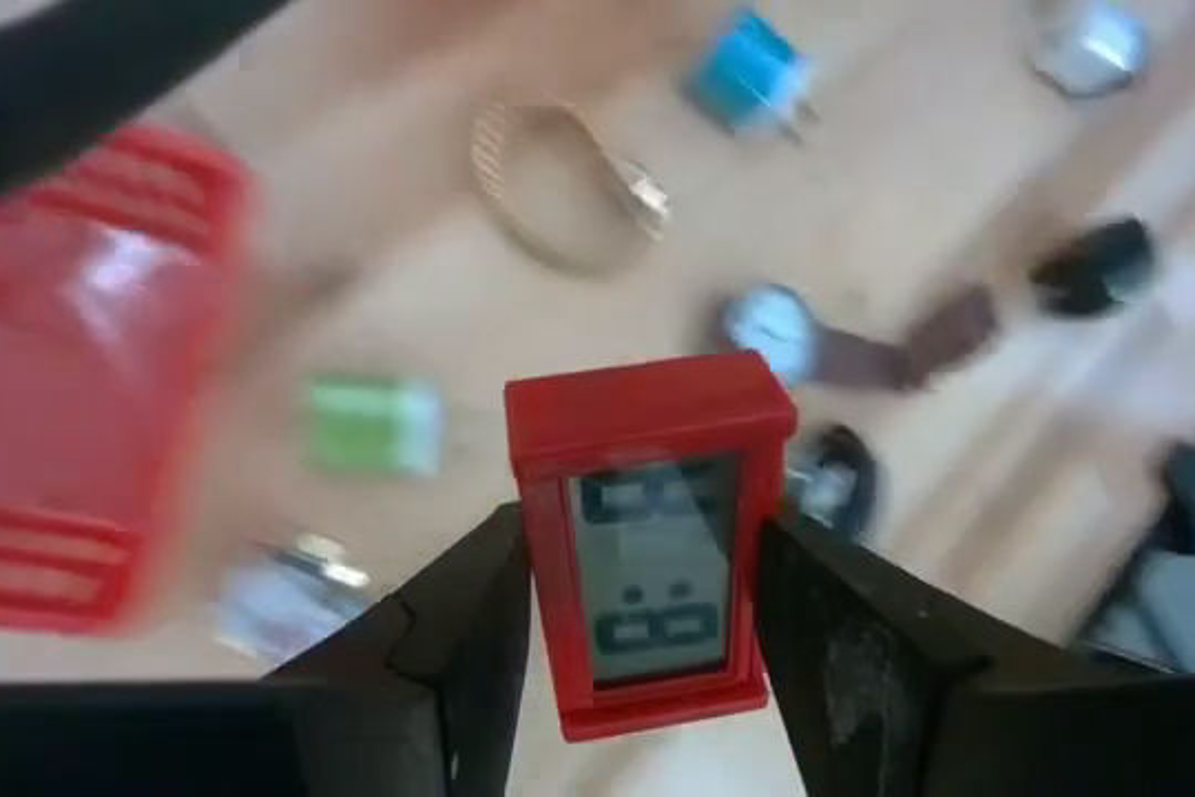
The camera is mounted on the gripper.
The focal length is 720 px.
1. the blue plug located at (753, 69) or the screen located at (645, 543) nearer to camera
The screen
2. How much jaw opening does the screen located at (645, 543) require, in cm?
2.0 cm
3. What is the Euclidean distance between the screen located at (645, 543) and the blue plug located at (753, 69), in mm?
220 mm
